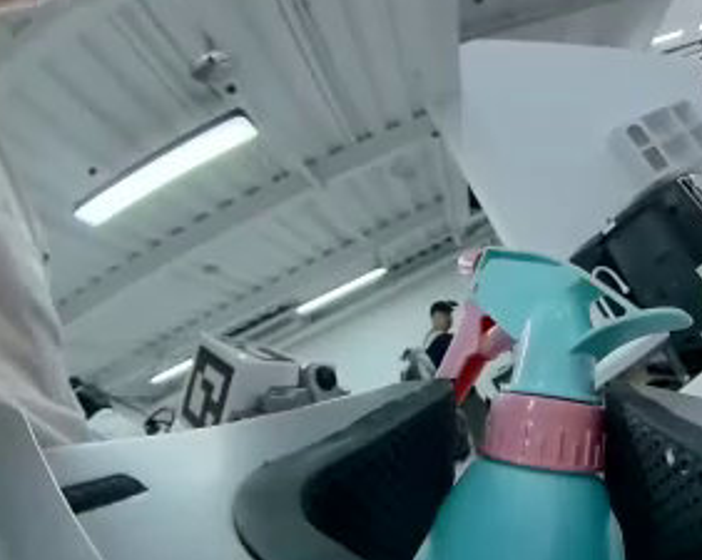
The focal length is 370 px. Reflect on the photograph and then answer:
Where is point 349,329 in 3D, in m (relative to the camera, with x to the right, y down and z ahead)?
(-0.027, 0.631, 5.099)

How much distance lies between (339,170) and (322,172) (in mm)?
138

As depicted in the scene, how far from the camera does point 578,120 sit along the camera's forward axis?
278.9 cm

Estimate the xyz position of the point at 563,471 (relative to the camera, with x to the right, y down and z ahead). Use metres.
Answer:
(0.048, 0.051, 0.082)

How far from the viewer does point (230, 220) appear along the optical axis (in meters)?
3.166

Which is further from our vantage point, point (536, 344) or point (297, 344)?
point (297, 344)

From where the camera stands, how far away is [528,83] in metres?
3.049

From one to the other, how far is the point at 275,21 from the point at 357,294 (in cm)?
373.3

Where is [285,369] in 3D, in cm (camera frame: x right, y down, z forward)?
(-4.9, 6.4, 29.7)

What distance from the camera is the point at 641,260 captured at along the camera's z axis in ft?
5.114

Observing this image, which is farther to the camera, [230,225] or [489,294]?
[230,225]

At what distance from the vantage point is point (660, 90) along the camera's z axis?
8.341 feet

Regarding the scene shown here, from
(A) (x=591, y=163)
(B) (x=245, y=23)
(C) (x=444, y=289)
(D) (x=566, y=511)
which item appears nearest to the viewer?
(D) (x=566, y=511)

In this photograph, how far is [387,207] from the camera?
4115 millimetres

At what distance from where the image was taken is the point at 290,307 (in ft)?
17.432

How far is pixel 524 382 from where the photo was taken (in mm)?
94

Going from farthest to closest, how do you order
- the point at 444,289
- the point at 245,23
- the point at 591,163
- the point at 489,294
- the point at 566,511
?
the point at 444,289, the point at 591,163, the point at 245,23, the point at 489,294, the point at 566,511

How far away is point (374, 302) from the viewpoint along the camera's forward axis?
5071mm

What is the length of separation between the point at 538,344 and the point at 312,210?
3705 mm

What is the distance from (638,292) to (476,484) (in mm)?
2176

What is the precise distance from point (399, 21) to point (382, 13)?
129mm

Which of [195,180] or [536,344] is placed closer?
[536,344]

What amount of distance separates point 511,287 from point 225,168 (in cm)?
292.1
